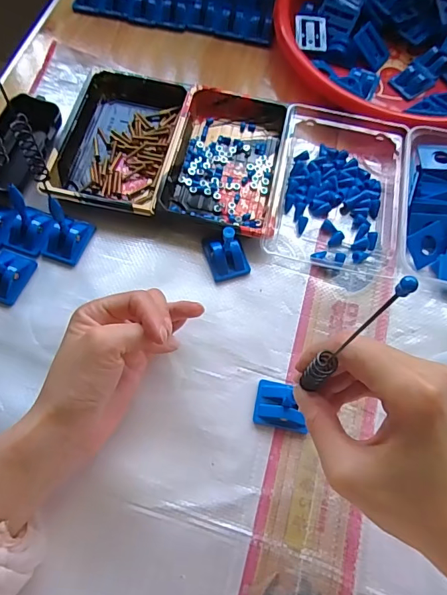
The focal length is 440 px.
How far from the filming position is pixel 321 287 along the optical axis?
394 mm

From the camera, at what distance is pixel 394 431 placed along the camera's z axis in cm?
21.4

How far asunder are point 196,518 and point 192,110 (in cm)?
38.2

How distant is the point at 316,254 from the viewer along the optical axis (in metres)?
0.405

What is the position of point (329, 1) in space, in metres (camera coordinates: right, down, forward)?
(0.125, -0.347, 0.515)

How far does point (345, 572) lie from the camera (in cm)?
30.2

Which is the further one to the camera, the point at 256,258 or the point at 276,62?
the point at 276,62

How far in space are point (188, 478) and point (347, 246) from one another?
0.248m

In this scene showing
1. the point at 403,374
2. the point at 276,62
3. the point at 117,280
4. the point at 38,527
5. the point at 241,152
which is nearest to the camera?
the point at 403,374

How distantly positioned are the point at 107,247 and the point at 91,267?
0.077ft

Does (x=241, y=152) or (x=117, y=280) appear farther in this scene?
(x=241, y=152)

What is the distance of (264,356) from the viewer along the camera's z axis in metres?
0.365

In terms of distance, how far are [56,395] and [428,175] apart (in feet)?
1.239

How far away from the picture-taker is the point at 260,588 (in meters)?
0.298

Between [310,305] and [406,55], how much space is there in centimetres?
34.9

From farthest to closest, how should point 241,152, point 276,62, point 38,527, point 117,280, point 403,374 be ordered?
point 276,62, point 241,152, point 117,280, point 38,527, point 403,374

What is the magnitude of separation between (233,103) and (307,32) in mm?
141

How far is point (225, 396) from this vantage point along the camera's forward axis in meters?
0.351

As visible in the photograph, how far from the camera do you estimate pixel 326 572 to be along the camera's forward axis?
30.2cm

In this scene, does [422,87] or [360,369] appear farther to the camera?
[422,87]

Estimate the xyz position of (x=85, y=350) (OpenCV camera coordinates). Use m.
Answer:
(-0.083, 0.032, 0.266)

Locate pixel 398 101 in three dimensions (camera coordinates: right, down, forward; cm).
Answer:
(19.4, -21.7, 48.6)

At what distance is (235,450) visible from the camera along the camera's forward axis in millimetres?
335
